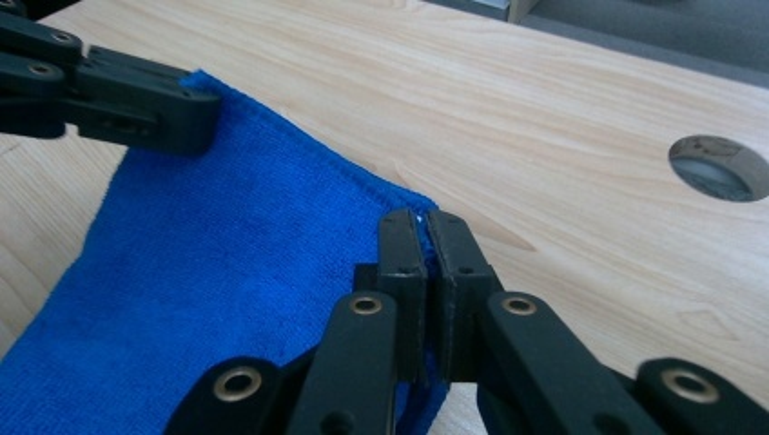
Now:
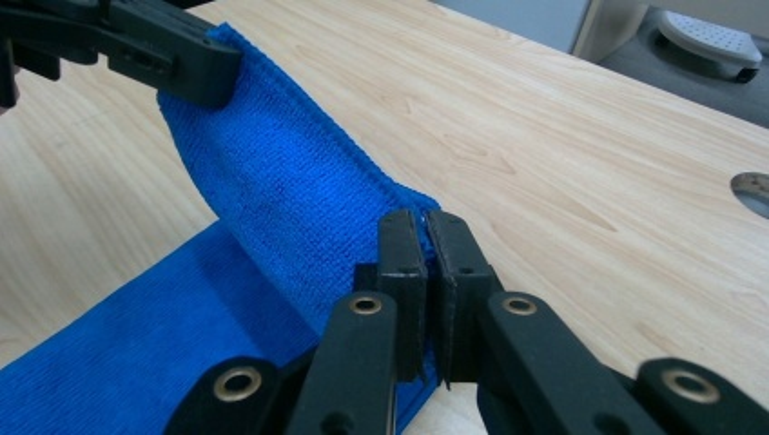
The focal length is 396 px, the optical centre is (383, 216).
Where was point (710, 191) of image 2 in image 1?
[645, 171]
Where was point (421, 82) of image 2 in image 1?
[299, 82]
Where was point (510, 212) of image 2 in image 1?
hidden
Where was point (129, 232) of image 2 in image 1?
out of view
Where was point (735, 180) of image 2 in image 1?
[674, 148]
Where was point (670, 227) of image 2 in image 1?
[600, 231]
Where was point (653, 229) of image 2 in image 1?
[581, 238]
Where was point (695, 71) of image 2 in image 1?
out of view
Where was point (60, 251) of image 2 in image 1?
out of view
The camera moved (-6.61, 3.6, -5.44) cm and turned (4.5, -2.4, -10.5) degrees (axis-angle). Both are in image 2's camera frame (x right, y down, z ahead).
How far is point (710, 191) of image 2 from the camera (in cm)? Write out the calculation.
In image 1: (645, 171)
Lens distortion: small
Without the rotation = (645, 171) rotated by (-4.5, 2.4, 10.5) degrees = (670, 253)
Shift in y = 253 - 191 = 62 px
Pixels from centre = 253 - 216 = 37 px
Depth = (focal length * move down - pixels from centre * move ahead) / shift = (396 * 3.6 - 37 * (-5.44)) / 62 = (1425.6 - (-201.28)) / 62 = 1626.88 / 62 = 26.2 cm
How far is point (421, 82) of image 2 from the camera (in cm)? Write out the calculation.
In image 1: (299, 82)
Lens distortion: small
Without the rotation = (299, 82) rotated by (-4.5, 2.4, 10.5) degrees = (340, 105)
Shift in x = 340 - 421 = -81 px
Pixels from centre = 340 - 383 = -43 px
Depth = (focal length * move right - pixels from centre * move ahead) / shift = (396 * (-6.61) - (-43) * (-5.44)) / (-81) = (-2617.56 - 233.92) / (-81) = -2851.48 / (-81) = 35.2 cm
